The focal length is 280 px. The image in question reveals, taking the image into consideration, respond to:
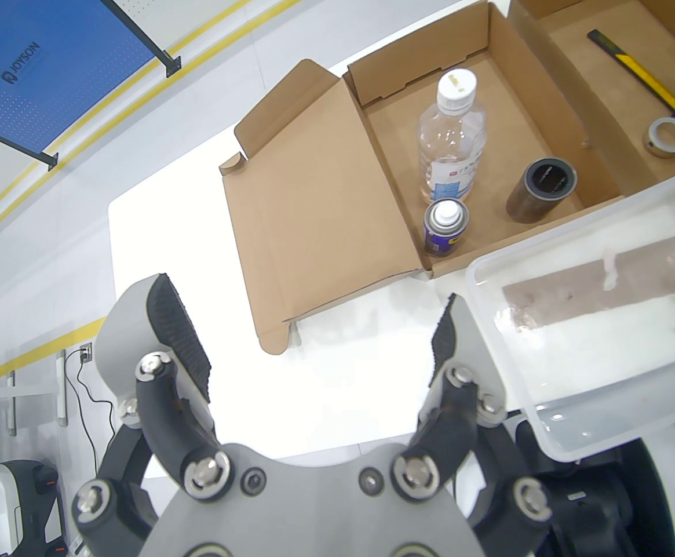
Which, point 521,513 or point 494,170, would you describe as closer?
point 521,513

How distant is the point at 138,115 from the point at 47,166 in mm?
1199

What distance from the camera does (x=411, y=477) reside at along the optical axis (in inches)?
2.33

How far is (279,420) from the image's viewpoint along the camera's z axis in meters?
0.410

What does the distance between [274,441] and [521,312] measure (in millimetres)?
389

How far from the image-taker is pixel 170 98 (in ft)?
6.025

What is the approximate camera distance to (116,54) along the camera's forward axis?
1729mm

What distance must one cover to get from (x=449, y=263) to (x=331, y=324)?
18.5cm

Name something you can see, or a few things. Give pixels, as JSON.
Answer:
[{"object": "clear bin", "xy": [603, 354]}]

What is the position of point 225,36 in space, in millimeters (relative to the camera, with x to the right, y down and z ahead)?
(-760, -1660, 1808)

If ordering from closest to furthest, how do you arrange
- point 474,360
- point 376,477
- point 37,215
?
point 376,477 → point 474,360 → point 37,215

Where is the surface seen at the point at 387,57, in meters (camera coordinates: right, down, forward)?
(0.071, -0.314, 0.394)

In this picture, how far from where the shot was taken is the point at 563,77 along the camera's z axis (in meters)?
0.342

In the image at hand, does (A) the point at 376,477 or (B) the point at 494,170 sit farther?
(B) the point at 494,170

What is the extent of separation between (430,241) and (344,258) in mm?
111

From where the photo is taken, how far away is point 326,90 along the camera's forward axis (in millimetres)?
413

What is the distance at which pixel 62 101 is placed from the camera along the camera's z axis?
6.099 ft

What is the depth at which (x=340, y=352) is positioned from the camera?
1.317ft
